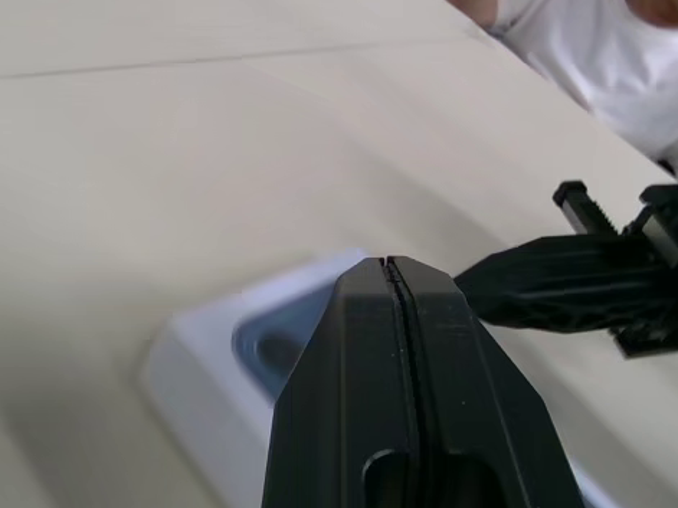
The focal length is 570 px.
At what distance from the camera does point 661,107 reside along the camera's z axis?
0.885 metres

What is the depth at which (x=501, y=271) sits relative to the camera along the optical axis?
0.196 metres

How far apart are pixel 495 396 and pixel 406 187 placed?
24.8 centimetres

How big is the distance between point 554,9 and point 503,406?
1002mm

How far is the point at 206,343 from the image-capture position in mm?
158

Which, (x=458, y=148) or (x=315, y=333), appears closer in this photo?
(x=315, y=333)

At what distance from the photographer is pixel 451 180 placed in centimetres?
33.5

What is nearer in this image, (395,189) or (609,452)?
(609,452)

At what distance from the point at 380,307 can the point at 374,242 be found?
18.6 cm

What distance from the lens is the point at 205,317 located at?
0.538 ft

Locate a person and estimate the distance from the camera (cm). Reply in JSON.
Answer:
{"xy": [635, 38], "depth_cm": 88.7}

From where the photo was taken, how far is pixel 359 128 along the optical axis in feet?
1.075

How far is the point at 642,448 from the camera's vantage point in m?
0.249

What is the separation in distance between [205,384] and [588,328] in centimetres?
13.5

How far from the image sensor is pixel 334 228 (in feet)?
0.833

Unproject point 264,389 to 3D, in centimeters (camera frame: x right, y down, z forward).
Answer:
(-2.0, 3.7, 15.6)

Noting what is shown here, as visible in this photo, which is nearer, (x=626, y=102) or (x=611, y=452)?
(x=611, y=452)

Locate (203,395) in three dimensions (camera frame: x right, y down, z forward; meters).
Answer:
(-0.036, 0.038, 0.154)
